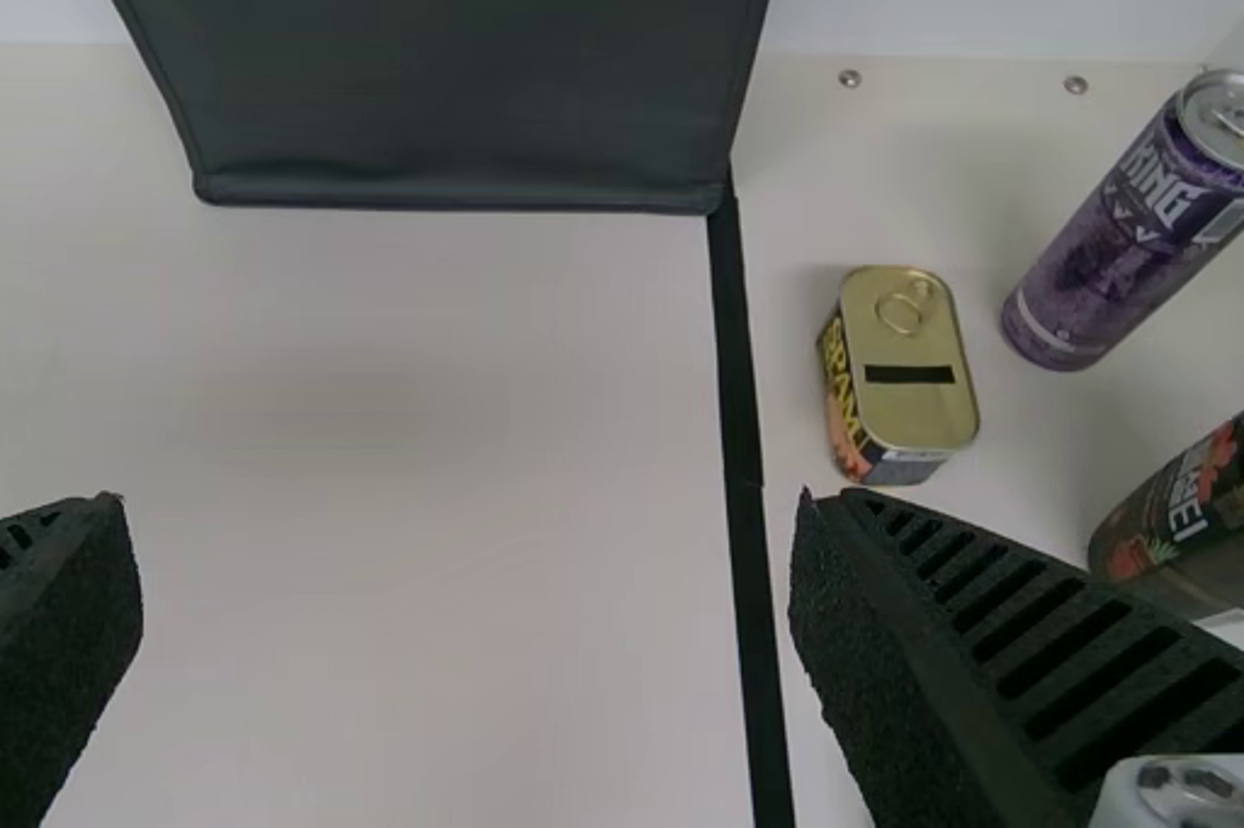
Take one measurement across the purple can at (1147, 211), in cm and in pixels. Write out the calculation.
Physical size ≈ 5.6 cm
Opposite edges: (1110, 172), (1200, 267)
Size in pixels = √((1200 − 1110)² + (267 − 172)²) = 131 px
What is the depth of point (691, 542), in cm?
45.9
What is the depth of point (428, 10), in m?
0.424
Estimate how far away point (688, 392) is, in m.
0.494
